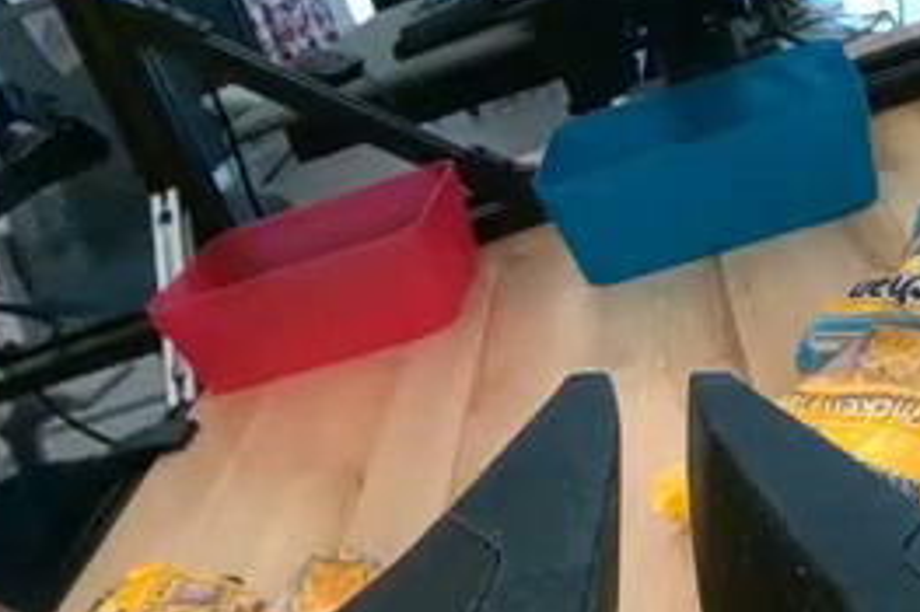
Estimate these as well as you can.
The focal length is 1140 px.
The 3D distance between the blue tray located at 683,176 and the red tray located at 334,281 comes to 209 millimeters.
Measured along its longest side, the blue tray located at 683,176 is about 173 millimeters.
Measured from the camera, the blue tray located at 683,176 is 603 millimeters away.
